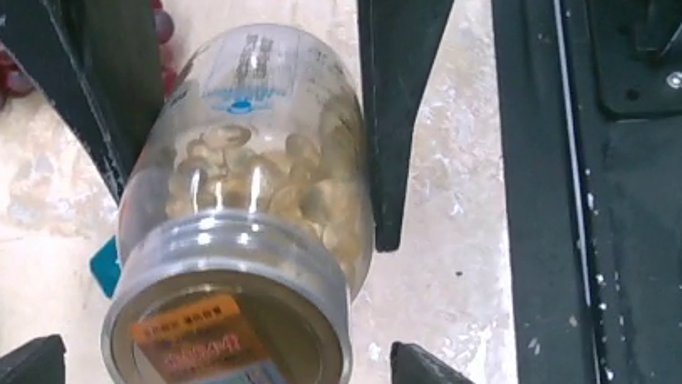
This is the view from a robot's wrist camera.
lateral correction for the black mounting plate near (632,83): right
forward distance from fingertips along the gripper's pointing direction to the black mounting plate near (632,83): 9in
